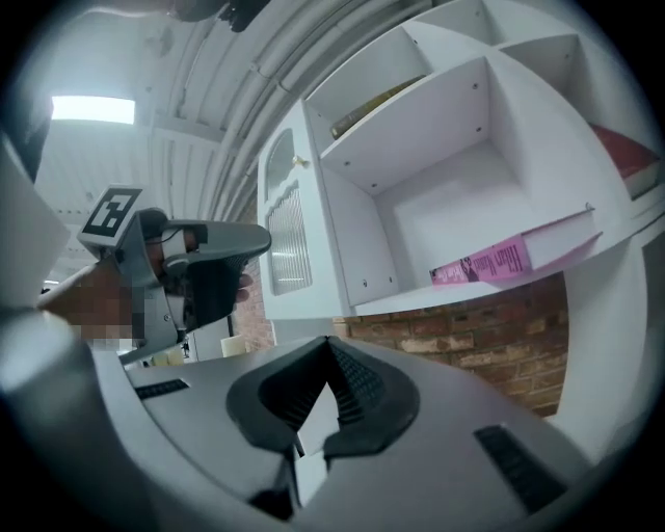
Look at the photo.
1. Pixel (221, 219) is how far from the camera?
183.0cm
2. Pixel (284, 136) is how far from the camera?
44.1cm
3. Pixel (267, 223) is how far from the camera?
44.8cm
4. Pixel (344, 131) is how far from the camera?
26.0cm
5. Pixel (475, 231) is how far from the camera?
28.4cm
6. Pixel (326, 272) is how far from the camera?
25.4cm
